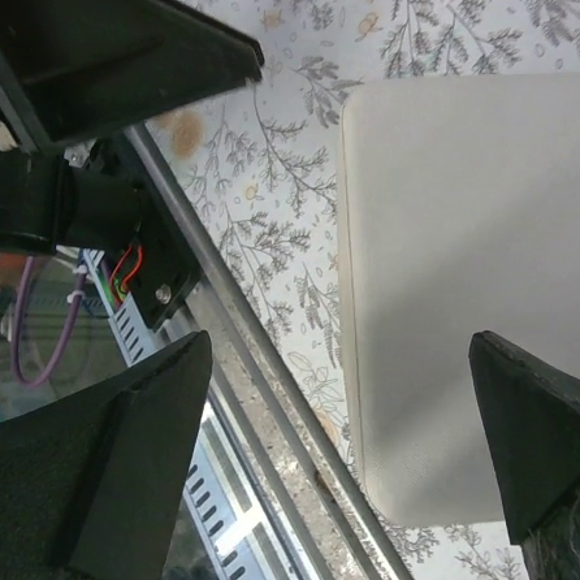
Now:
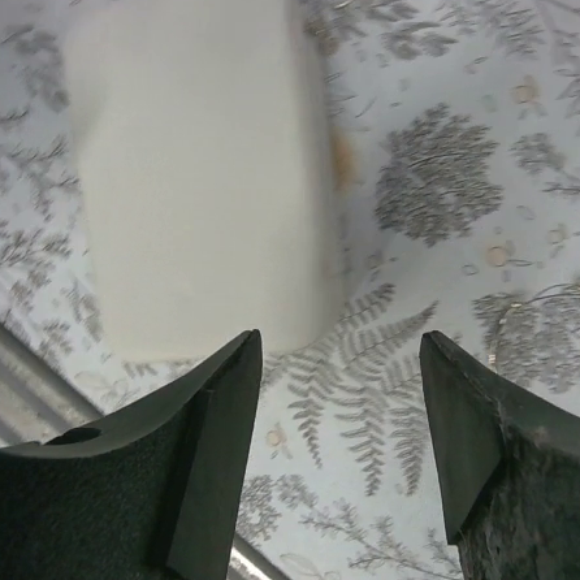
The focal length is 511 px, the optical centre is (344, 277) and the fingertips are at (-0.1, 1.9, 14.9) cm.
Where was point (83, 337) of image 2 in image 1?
[302, 322]
